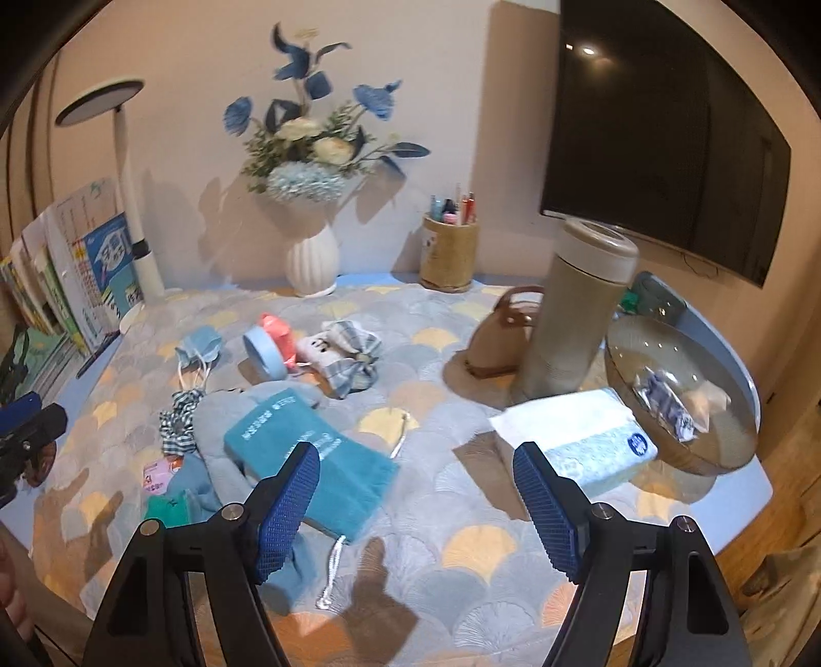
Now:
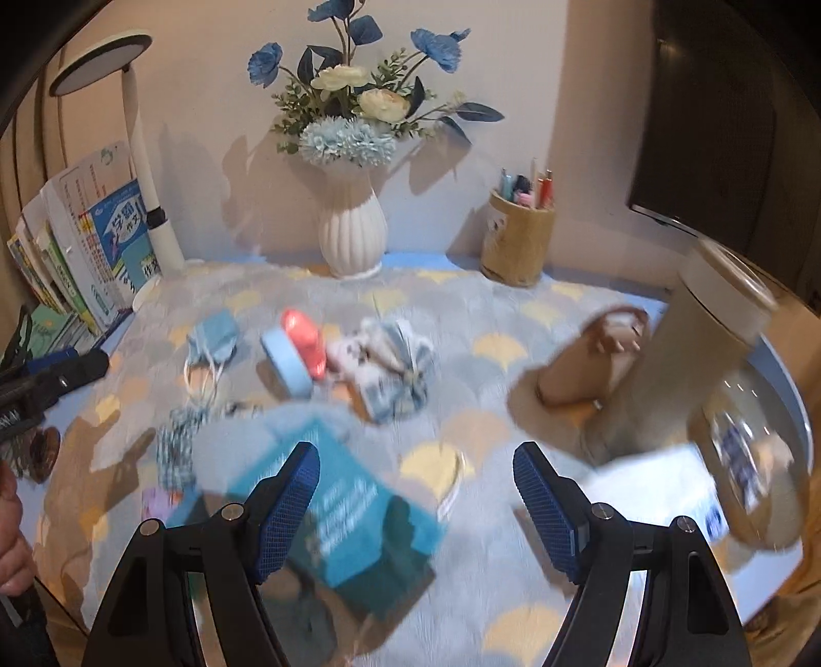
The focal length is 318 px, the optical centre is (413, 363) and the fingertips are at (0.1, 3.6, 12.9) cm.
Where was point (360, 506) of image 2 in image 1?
[328, 449]
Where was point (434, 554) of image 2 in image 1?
[391, 487]
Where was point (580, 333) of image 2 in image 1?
[492, 312]
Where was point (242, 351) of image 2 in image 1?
[225, 357]
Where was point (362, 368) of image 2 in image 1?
[324, 354]
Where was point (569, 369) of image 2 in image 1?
[488, 342]
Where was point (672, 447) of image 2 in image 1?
[587, 390]
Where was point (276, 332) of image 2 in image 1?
[256, 329]
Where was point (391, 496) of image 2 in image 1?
[352, 445]
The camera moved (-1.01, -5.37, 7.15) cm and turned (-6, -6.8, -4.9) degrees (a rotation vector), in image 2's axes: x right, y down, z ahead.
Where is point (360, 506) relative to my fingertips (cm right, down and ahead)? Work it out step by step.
In image 1: (328, 449)
Lens distortion: too large to triangulate
Depth by eye ≈ 18.1 cm
Right of the camera ≈ -3.3 cm
Down from the camera ≈ 8.9 cm
From the fingertips = (right, down, depth) − fingertips = (-3.3, 8.9, 18.1) − (0.1, 3.6, 12.9) = (-3.4, 5.3, 5.2) cm
Would closing now pinch that exact spot? no
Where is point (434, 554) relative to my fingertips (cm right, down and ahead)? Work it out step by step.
In image 1: (391, 487)
Lens distortion: too large to triangulate
Depth by eye ≈ 18.6 cm
Right of the camera ≈ 1.4 cm
Down from the camera ≈ 12.8 cm
From the fingertips = (right, down, depth) − fingertips = (1.4, 12.8, 18.6) − (0.1, 3.6, 12.9) = (1.3, 9.2, 5.7) cm
Would closing now pinch that exact spot? no
